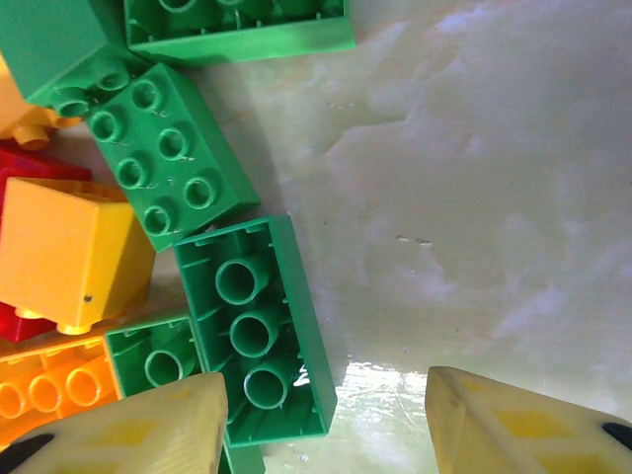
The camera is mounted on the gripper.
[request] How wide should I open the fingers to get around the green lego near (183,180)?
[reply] Best guess: 3.5 cm.
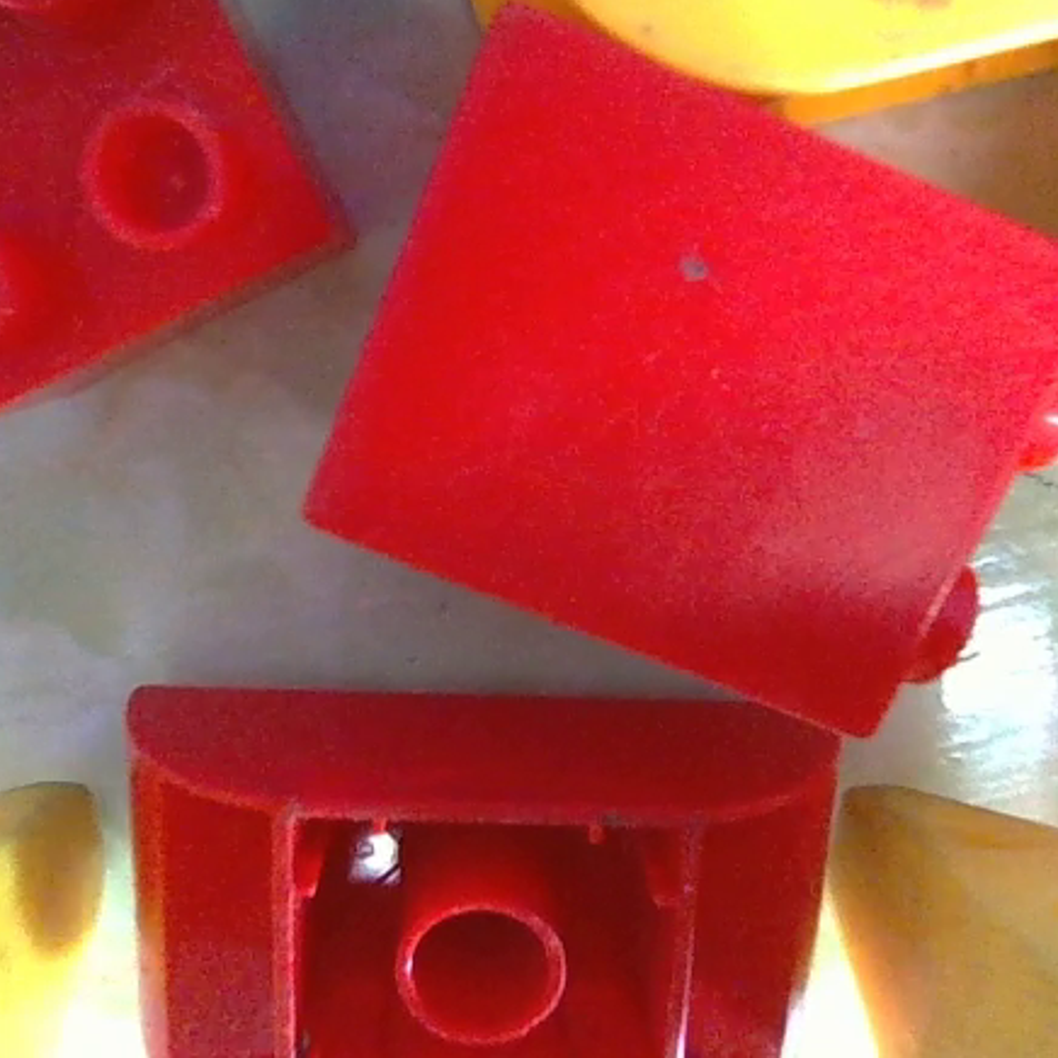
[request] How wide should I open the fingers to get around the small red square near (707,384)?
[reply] Best guess: 3.8 cm.
